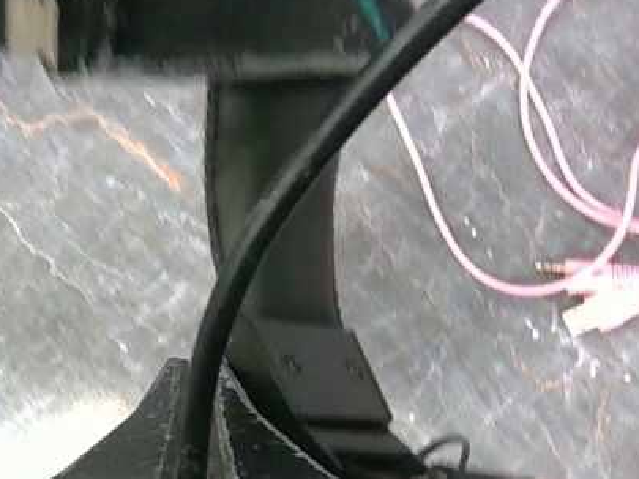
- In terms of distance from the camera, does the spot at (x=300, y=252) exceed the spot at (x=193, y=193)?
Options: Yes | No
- No
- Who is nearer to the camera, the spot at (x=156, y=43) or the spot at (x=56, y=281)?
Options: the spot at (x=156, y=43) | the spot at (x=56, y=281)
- the spot at (x=156, y=43)
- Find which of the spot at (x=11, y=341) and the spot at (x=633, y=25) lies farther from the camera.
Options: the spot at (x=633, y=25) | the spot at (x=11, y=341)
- the spot at (x=633, y=25)
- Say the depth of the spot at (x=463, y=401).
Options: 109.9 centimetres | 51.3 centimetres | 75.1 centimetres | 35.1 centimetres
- 35.1 centimetres
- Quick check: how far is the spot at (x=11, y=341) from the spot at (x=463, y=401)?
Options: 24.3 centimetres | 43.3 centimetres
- 24.3 centimetres
